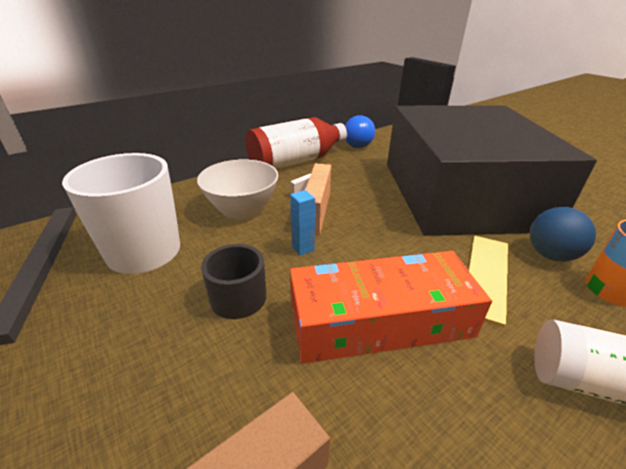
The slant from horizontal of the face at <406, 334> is 90°.
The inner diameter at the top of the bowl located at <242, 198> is 9.2 cm.
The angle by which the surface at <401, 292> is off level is 0°.
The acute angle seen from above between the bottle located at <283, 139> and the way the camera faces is 57°.
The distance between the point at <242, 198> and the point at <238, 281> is 13.5 cm.
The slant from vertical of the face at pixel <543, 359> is 0°.
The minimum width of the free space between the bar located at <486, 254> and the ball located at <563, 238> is 2.2 cm.
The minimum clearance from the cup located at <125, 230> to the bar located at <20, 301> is 4.9 cm.
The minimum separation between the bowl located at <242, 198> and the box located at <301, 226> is 5.6 cm.
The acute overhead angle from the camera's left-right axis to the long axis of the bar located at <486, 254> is 65°.
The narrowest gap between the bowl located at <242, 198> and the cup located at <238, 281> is 8.3 cm.
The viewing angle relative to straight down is 54°.
